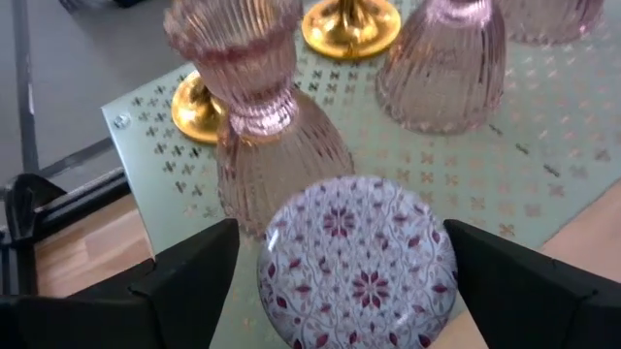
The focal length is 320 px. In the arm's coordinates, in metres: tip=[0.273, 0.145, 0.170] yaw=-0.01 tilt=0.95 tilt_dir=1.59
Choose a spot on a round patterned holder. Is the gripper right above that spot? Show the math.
Round patterned holder: at (356, 275)
Where the gripper would land: (342, 232)
Offset right in the image ~ 0.002 m
Offset up in the image ~ -0.020 m
Image right, in the arm's axes = (cos(yaw), sin(yaw)) = (cos(-0.01), sin(-0.01)) = (1.000, -0.010)
Image up, in the arm's axes = (-sin(yaw), cos(yaw)) = (0.010, 1.000)
Move = offset right * image right + offset up * image up = 0.002 * (1.000, -0.010) + (-0.020) * (0.010, 1.000) = (0.002, -0.020) m
Target = tip + move = (0.273, 0.145) + (0.002, -0.020) = (0.275, 0.125) m
Distance to move = sqrt(0.002**2 + (-0.020)**2) = 0.02010 m
Lined up (within 0.02 m)? 0.02010 >= 0.02, so no
